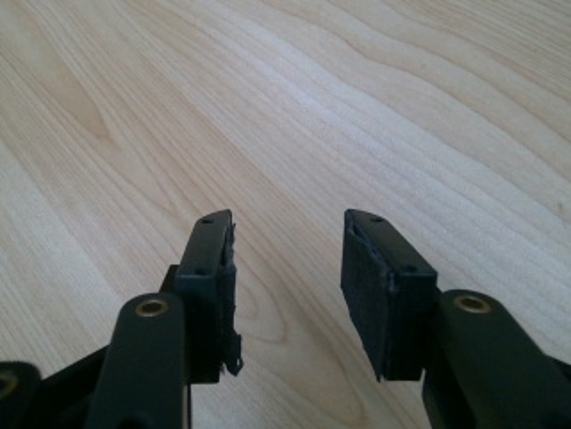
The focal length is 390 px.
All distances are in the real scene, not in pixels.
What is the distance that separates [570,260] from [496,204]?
29mm

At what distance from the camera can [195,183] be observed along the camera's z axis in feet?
0.53

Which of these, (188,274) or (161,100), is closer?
(188,274)

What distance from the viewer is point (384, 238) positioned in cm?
8.4

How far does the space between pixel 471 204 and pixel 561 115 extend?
5.2cm

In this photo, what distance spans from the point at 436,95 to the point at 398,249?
10.9 cm

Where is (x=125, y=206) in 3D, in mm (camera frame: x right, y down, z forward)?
(-68, -3, 160)

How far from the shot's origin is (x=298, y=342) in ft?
0.46

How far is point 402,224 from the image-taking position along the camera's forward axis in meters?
0.15

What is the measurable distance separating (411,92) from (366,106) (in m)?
0.02

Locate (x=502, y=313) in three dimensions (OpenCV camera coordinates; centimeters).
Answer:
(3.7, 1.7, 6.9)

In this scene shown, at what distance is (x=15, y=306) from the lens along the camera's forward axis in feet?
0.49

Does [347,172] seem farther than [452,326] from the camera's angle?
Yes

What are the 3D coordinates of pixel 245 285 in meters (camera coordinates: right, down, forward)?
(-0.015, 0.027, 0.146)

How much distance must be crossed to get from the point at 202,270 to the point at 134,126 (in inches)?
4.85

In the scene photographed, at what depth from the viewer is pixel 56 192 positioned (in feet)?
0.54

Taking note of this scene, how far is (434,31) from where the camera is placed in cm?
17.4

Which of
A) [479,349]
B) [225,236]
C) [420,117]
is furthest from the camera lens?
[420,117]

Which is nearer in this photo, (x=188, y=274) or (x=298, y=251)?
(x=188, y=274)

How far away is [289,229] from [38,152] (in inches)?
4.86

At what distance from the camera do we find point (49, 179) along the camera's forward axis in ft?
0.55

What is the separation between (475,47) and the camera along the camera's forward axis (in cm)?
17.0

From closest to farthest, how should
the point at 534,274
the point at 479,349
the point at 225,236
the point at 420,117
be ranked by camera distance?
the point at 479,349, the point at 225,236, the point at 534,274, the point at 420,117
